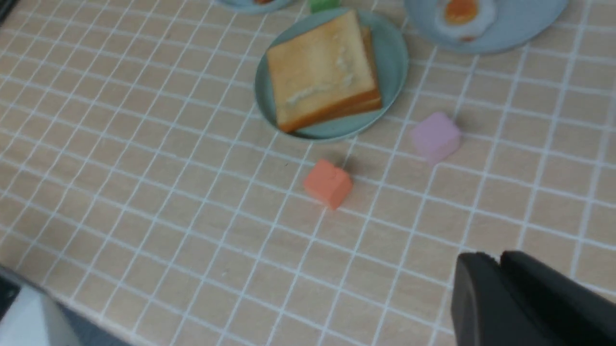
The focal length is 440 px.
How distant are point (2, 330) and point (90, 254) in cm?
13.5

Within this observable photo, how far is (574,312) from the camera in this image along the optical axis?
0.276 feet

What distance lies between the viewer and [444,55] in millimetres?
515

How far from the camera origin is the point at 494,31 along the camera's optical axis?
1.651 ft

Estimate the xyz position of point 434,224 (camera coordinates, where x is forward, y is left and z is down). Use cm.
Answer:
(44.0, -11.8, 4.4)

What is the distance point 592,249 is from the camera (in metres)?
0.394

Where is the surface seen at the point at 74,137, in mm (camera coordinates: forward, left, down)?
(616, 340, -62)

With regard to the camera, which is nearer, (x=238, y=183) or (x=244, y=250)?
(x=244, y=250)

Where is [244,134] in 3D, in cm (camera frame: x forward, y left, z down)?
(54.5, 9.1, -5.8)

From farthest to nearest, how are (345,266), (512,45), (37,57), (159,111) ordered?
(37,57) > (159,111) > (512,45) > (345,266)

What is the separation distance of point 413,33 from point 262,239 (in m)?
0.310

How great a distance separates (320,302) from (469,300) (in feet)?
1.187

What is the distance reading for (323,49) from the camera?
504 mm

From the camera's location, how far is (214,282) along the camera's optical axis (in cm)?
47.6

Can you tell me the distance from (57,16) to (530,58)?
2.418 feet

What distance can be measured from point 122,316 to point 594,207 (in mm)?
497

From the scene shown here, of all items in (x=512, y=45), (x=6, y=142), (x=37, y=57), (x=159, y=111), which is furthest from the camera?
(x=37, y=57)

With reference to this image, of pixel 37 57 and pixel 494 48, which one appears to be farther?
pixel 37 57

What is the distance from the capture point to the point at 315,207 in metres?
0.481

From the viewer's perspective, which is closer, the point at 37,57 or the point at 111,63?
the point at 111,63

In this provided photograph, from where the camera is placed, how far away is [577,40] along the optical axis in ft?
1.573

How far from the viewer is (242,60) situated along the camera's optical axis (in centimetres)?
59.6

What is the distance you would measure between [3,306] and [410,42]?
58.2cm
